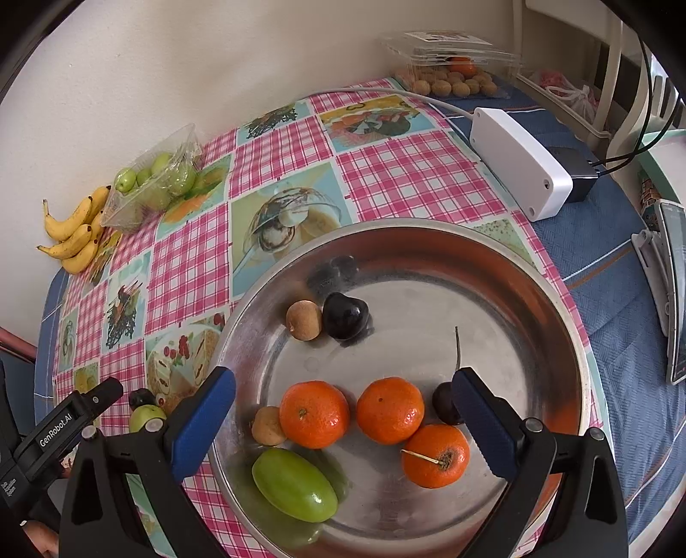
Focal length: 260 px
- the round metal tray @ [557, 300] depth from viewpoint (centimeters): 11.5
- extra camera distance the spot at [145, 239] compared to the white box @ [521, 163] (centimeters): 12.7
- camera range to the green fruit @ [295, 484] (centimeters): 11.6
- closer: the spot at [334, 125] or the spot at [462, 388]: spot at [462, 388]
